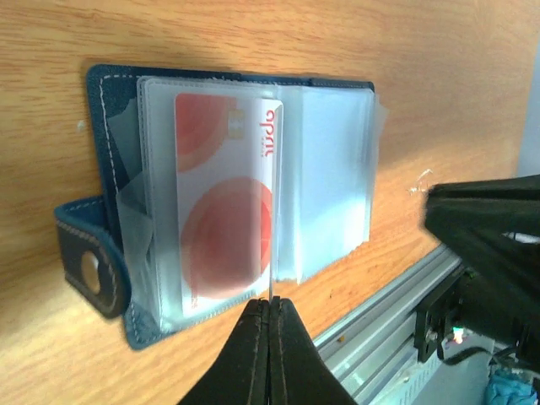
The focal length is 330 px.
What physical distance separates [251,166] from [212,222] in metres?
0.029

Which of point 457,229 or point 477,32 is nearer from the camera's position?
point 457,229

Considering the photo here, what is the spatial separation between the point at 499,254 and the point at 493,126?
32.7 cm

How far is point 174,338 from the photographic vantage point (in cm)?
14.0

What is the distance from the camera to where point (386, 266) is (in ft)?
0.879

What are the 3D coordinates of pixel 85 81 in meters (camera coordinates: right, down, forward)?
(-0.056, -0.037, 0.101)

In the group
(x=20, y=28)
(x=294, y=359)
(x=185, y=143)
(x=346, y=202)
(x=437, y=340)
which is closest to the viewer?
(x=294, y=359)

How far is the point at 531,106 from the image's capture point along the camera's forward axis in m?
0.522

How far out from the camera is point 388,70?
219mm

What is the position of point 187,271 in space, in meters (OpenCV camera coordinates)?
(-0.031, 0.027, 0.127)

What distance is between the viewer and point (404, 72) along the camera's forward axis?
0.233 metres

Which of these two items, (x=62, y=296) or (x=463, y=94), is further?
(x=463, y=94)

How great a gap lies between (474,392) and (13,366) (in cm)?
71.0

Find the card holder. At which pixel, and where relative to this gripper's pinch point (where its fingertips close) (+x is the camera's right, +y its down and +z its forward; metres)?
(95, 118), offset (-0.055, -0.059, 0.008)

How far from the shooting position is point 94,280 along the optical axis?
76mm

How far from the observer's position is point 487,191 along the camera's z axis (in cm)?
14.0

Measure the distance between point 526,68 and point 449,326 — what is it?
38.0 cm

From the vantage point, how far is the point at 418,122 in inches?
10.29
